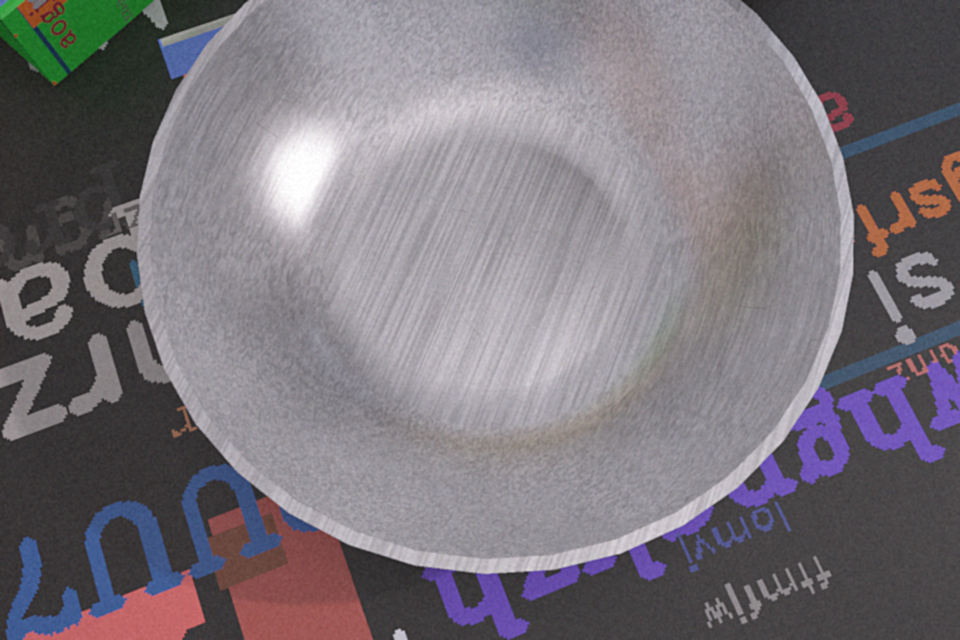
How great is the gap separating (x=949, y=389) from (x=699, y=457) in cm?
8.4

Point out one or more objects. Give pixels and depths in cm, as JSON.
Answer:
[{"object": "bowl", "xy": [495, 266], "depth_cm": 26.7}]

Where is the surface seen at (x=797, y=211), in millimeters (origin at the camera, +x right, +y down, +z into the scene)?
(80, -27, 243)

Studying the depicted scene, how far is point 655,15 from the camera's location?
261mm

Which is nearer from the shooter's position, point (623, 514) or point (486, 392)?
point (623, 514)

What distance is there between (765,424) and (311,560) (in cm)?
11.8

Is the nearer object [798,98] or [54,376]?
[798,98]

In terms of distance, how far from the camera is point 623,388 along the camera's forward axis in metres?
0.25

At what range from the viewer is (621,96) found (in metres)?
0.27

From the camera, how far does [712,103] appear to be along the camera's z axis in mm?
260

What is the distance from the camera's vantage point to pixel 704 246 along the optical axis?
0.855 feet

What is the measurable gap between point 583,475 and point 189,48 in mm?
175

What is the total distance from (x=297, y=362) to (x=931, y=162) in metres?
0.19

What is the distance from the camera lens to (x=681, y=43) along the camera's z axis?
26.1 centimetres

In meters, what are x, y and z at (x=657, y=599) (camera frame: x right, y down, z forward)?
(0.045, 0.071, 0.244)

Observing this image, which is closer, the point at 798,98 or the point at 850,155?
the point at 798,98

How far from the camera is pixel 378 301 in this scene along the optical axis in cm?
26.4

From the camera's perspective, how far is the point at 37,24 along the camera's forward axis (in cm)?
26.7
